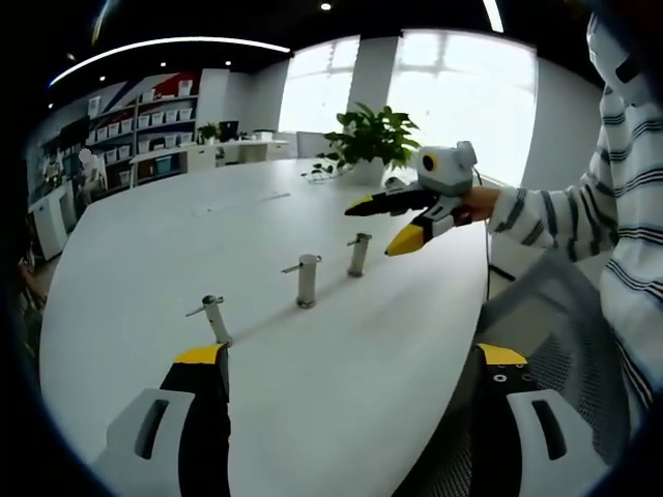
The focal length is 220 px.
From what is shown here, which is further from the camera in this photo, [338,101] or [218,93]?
[218,93]

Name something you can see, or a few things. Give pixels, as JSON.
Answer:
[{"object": "striped sleeve", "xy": [560, 207]}]

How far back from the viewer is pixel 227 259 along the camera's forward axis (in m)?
0.32

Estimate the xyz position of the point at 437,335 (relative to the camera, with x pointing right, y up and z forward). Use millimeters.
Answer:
(117, -106, 250)

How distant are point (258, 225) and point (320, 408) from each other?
37.4cm

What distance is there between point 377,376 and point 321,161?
54.95 inches

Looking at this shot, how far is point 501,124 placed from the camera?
5.141 feet

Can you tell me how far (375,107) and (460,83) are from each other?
115.0 centimetres

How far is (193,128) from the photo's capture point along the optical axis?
340.2 centimetres

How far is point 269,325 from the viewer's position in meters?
0.23

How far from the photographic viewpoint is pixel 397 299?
303 mm

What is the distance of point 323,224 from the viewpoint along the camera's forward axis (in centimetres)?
48.4

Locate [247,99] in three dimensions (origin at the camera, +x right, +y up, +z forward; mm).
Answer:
(-2491, 3854, 4110)

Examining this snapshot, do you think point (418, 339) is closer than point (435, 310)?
Yes

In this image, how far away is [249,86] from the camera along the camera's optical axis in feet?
12.87

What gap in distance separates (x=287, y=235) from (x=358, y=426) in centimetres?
34.8

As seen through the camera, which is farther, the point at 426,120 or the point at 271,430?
the point at 426,120

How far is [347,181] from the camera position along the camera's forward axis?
2.956ft
